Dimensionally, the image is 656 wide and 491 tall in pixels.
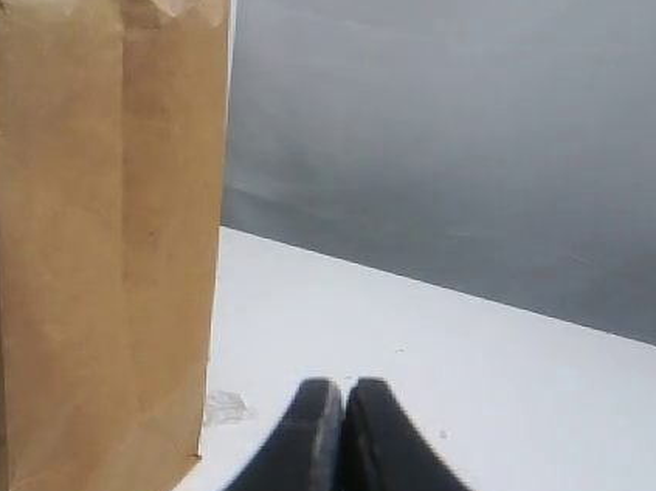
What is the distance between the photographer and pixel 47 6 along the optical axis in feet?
0.870

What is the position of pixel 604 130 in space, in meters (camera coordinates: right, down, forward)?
(0.269, -0.112, 0.750)

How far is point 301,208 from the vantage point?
0.923 m

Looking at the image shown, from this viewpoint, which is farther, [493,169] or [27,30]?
[493,169]

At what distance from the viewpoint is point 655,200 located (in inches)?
29.47

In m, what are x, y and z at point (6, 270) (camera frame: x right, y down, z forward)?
(-0.115, 0.009, 0.276)

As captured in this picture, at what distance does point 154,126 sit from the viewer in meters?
0.331

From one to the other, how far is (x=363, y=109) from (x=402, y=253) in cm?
17.0

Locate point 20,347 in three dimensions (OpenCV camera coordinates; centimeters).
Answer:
(-11.6, 3.9, 29.1)

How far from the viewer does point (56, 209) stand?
0.292m

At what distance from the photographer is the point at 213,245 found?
0.399 meters

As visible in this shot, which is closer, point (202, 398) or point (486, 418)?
point (202, 398)

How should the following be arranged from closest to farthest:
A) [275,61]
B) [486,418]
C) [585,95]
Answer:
[486,418]
[585,95]
[275,61]

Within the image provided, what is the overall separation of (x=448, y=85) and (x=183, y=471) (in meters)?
0.516

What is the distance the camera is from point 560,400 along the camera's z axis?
0.567 meters

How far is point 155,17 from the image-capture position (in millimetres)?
312

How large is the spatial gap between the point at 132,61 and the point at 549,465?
35.8 cm

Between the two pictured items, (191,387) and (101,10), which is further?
(191,387)

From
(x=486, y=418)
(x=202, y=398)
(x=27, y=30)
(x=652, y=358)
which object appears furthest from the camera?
(x=652, y=358)

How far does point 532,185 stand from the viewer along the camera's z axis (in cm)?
79.5

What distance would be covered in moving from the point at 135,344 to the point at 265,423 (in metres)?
0.166

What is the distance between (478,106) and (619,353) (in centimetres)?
29.3

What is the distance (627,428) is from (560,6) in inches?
15.92
